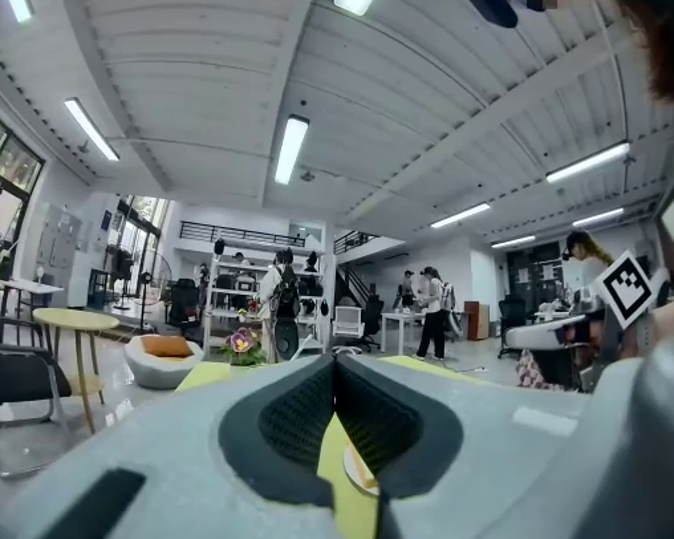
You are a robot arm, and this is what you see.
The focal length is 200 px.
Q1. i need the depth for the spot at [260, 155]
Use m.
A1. About 2.394 m from the camera.

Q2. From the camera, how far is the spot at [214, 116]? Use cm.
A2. 167.6 cm, roughly.

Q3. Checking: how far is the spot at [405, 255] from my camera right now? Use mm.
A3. Close to 5764 mm.

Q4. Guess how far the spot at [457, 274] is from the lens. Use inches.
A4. 192.9 in.

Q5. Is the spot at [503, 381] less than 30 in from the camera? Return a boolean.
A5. false

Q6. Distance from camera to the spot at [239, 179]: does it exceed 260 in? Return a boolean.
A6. false

